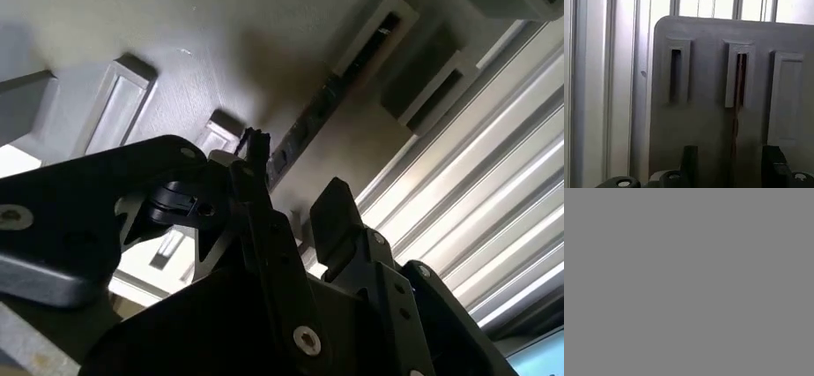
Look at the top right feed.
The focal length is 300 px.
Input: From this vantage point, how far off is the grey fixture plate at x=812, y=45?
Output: 174 mm.
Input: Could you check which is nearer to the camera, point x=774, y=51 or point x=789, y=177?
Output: Point x=789, y=177.
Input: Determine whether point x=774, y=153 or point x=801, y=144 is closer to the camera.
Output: Point x=774, y=153.
